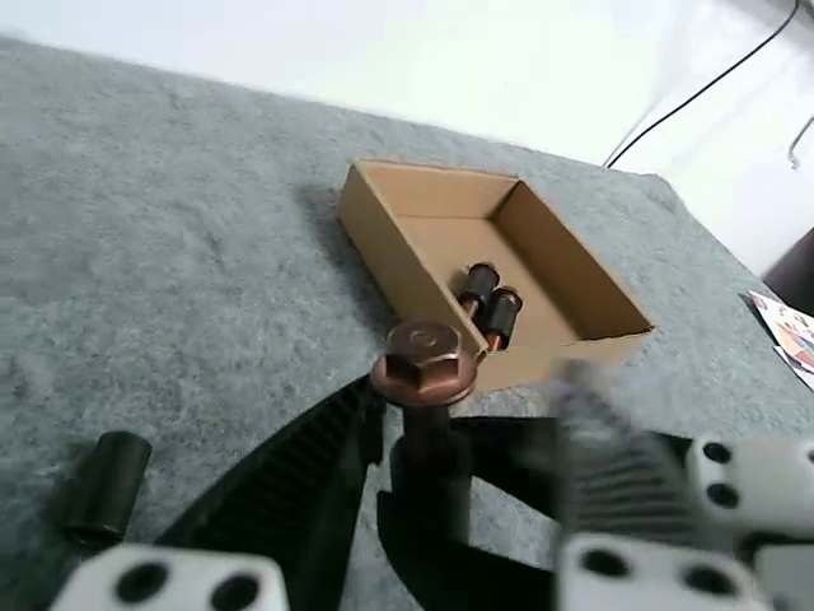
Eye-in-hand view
**Is the loose sleeve at (108, 484)'s width bigger than 3 centimetres?
(a) Yes
(b) No**
b

**Is the bolt at (422, 360) farther from the camera than the loose sleeve at (108, 484), or is it the other way around?
(a) the loose sleeve
(b) the bolt**
a

